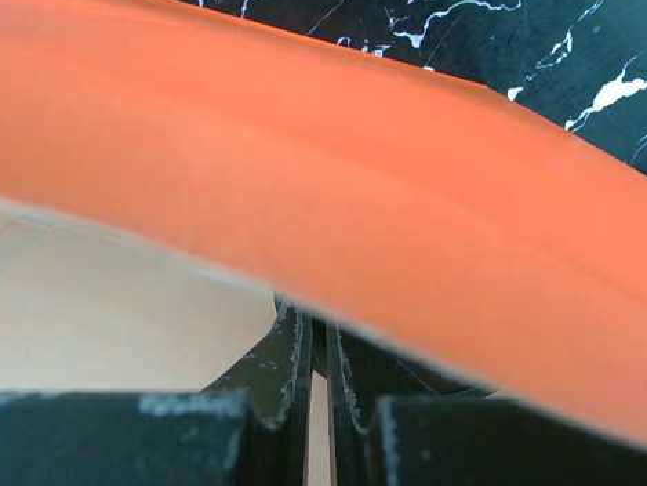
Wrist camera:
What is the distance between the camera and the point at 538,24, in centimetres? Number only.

26.2

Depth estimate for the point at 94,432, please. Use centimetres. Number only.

3.3

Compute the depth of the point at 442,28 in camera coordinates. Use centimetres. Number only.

26.4

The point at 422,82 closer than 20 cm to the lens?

nope

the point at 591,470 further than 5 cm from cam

nope

